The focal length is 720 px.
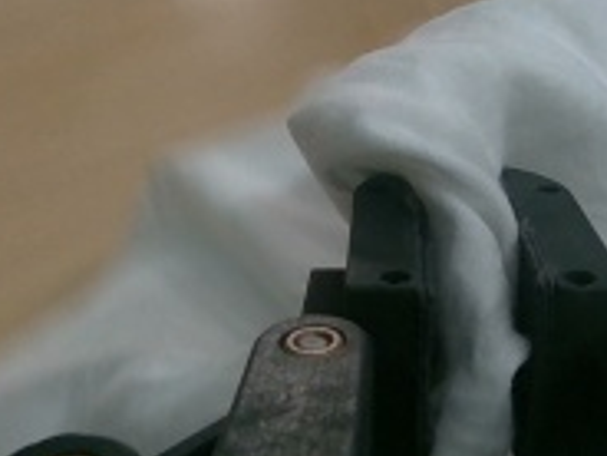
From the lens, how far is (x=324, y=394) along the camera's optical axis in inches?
2.57

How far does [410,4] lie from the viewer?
389 millimetres

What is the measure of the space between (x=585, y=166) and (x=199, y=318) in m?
0.152

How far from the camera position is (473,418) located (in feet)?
0.267

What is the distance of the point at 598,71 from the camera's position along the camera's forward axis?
0.358ft

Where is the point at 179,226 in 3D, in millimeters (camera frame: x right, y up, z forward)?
(-42, 1, 258)

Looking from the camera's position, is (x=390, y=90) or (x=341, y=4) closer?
(x=390, y=90)

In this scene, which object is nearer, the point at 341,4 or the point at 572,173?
the point at 572,173

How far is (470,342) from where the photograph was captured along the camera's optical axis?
3.30 inches

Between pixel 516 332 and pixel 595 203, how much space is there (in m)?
0.040

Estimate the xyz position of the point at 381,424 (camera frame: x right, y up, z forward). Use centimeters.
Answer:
(0.9, -2.2, 8.1)

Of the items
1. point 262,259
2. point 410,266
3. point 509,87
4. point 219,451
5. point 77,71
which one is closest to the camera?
point 219,451

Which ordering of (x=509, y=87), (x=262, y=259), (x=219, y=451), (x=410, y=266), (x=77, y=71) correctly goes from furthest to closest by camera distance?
1. (x=77, y=71)
2. (x=262, y=259)
3. (x=509, y=87)
4. (x=410, y=266)
5. (x=219, y=451)

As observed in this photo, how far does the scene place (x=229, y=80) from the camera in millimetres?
323

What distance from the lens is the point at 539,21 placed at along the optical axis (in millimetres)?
117

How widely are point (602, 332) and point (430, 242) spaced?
26 millimetres

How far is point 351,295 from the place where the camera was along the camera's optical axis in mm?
78

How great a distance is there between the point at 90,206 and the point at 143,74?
0.268 feet

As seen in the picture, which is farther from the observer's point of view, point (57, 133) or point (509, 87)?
point (57, 133)

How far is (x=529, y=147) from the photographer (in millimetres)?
109

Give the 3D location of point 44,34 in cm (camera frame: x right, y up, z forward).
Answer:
(-11.3, 8.6, 32.9)
